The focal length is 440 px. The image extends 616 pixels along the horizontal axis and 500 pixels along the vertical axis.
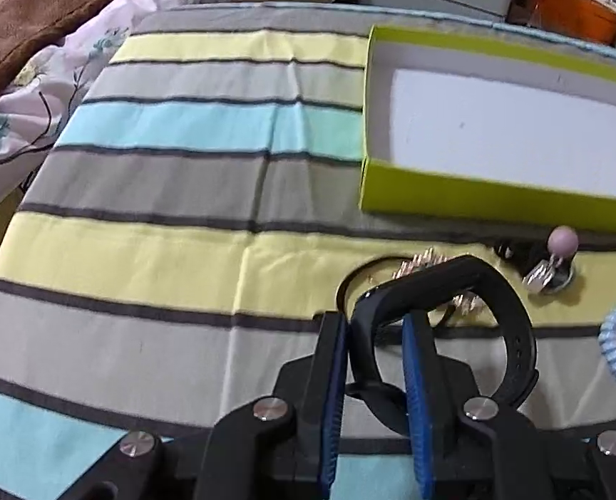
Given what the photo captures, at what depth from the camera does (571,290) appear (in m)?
0.195

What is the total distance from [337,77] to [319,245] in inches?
5.67

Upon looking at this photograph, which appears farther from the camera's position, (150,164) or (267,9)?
(267,9)

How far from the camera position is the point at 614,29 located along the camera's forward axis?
892 millimetres

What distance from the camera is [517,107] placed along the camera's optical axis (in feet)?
0.912

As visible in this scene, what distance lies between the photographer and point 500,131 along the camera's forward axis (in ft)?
0.854

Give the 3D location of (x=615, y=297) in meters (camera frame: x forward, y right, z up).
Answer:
(0.191, 0.161, -0.029)

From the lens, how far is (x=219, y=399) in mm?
169

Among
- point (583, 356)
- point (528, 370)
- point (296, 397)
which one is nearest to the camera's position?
point (296, 397)

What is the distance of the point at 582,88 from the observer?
0.286 metres

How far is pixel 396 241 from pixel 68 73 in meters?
0.445

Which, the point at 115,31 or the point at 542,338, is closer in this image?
the point at 542,338

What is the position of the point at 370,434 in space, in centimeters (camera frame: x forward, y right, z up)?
(16.1, 2.2, -7.3)

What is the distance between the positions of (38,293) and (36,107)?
1.059 ft

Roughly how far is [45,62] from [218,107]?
12.64 inches

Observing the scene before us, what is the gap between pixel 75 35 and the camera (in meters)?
0.452

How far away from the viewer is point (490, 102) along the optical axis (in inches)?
11.00

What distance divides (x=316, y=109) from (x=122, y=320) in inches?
6.83

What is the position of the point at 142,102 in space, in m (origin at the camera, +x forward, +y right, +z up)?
(0.280, -0.119, 0.100)

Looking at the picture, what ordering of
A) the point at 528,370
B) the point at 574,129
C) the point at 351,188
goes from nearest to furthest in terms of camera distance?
the point at 528,370 < the point at 351,188 < the point at 574,129

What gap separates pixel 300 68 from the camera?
30.0cm

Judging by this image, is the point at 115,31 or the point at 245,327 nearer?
the point at 245,327

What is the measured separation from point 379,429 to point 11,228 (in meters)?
0.225
